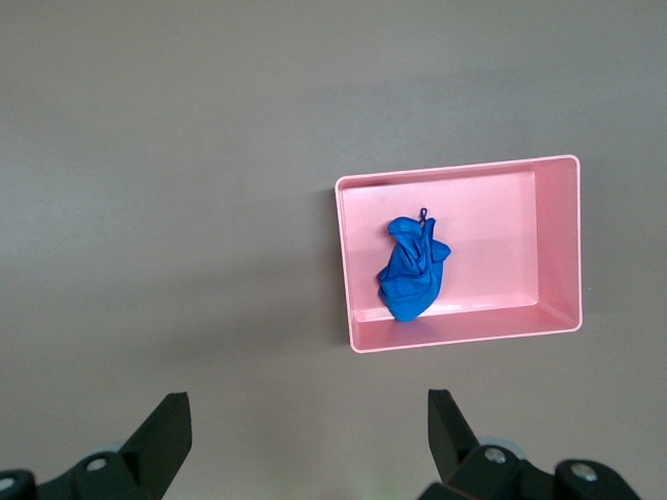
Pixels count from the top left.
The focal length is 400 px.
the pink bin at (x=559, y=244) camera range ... 581 millimetres.
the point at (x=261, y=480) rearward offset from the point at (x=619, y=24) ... 107 millimetres.
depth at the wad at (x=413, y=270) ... 600 millimetres.
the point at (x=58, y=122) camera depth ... 607 millimetres.
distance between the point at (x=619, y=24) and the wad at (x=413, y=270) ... 472 millimetres.
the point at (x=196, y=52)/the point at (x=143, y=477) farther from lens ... The point at (x=196, y=52).
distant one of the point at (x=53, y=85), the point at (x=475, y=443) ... The point at (x=53, y=85).
